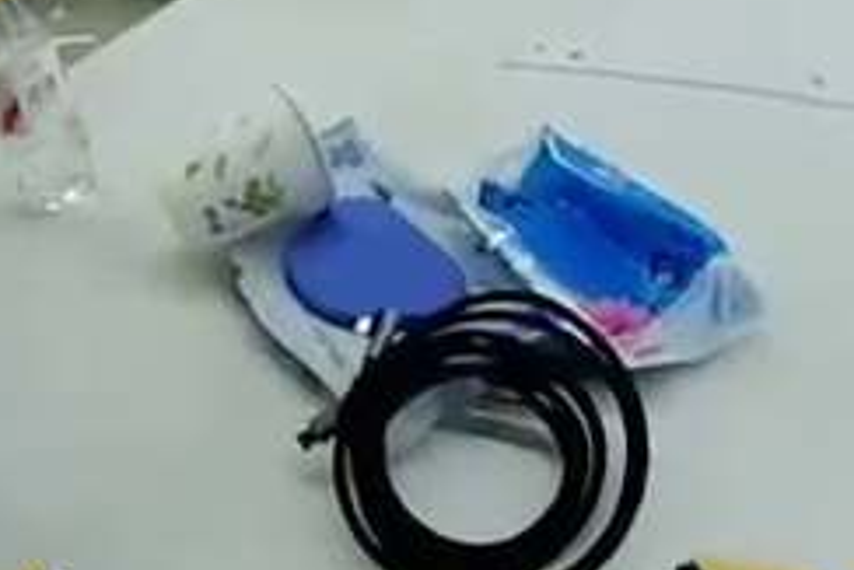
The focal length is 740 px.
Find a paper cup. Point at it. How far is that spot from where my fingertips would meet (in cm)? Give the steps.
Where the fingertips would meet: pixel (427, 569), depth ≈ 12.8 cm
Paper cup: pixel (257, 176), depth ≈ 36.6 cm
Forward = object depth - fingertip depth = 36.6 - 12.8 = 23.8 cm
Right of the fingertips ≈ -6.5 cm
Down from the fingertips ≈ -10.1 cm
Distance = √(forward² + right² + down²) = √(23.8² + (-6.5)² + (-10.1)²) = 26.7 cm
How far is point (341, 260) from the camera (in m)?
0.37
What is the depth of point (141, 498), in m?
0.28
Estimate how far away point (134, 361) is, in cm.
35.0
